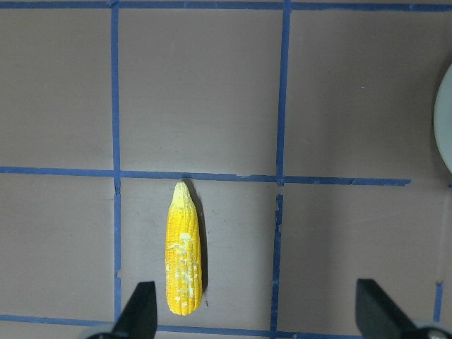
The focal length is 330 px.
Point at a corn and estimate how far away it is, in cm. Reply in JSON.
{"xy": [182, 250], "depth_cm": 45.5}
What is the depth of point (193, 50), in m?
0.458
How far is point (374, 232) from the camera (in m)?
0.474
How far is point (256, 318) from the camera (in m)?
0.499
